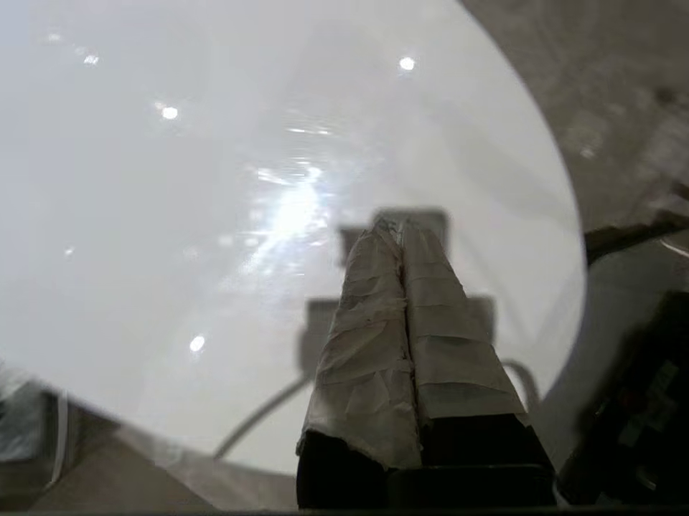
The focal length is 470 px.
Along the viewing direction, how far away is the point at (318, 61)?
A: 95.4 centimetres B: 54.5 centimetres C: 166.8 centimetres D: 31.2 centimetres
D
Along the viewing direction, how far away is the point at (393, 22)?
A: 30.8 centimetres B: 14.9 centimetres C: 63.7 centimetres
A
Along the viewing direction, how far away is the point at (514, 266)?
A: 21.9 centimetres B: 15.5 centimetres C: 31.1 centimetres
C
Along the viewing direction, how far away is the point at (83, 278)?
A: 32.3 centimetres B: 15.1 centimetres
A
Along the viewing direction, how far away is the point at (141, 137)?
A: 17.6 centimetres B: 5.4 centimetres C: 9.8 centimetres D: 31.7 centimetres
D
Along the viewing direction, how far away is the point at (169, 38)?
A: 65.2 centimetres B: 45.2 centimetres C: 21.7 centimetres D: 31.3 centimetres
D
